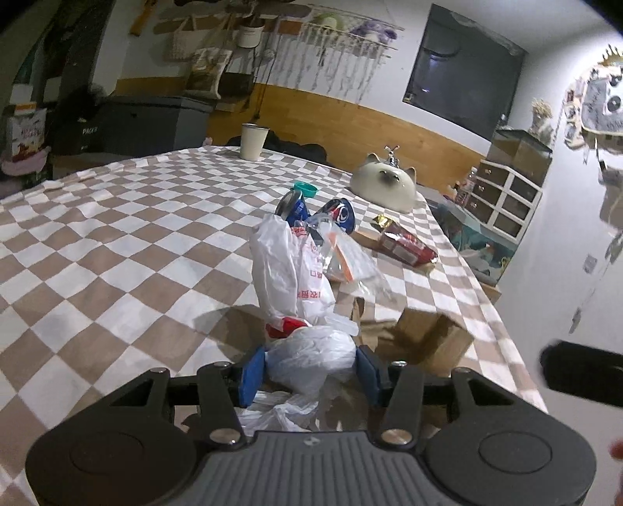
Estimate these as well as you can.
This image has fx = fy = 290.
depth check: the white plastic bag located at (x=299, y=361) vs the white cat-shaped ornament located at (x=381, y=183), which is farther The white cat-shaped ornament is more distant.
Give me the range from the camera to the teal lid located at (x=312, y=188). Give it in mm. Roughly 585 millimetres.
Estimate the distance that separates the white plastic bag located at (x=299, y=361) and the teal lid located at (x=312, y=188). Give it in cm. Somewhere around 51.3 centimetres.
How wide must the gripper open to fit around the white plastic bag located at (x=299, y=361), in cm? It's about 2.8 centimetres across.
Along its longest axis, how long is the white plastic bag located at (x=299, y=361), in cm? around 4.2 centimetres
